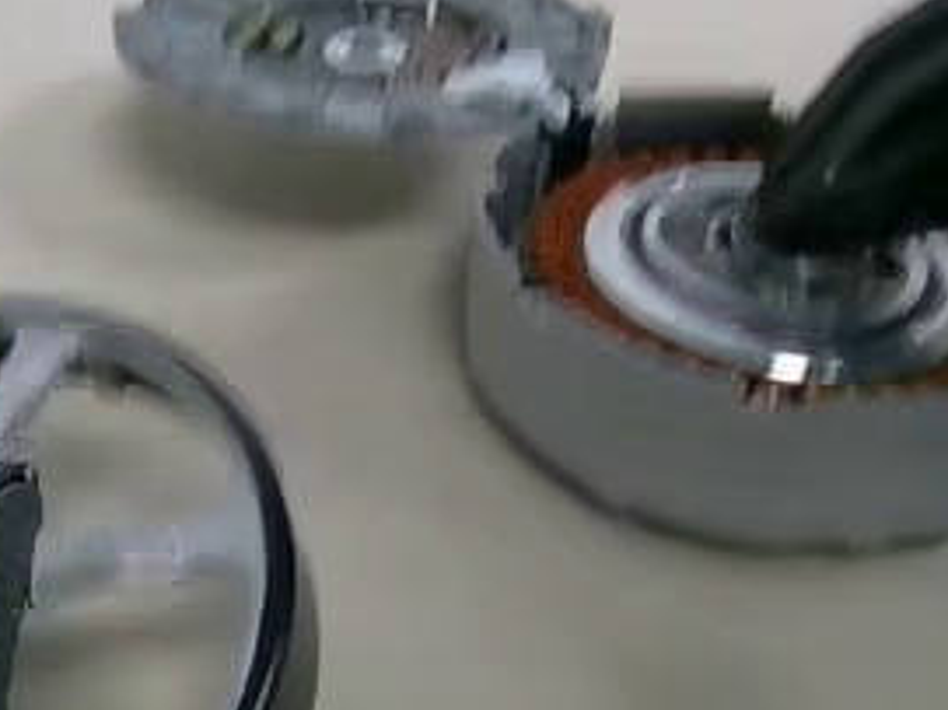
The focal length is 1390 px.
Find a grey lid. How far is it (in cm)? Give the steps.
Pixel: (337, 43)
Edge pixels: (116, 21), (604, 62)
Span in pixels = √((604 - 116)² + (62 - 21)²) = 490 px
Physical span ≈ 8.6 cm
Distance = focal length × physical span / span in pixels = 1390 × 8.6 / 490 = 24.4 cm
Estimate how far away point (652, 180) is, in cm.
21.8
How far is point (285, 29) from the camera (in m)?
0.26
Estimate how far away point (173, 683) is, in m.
0.16
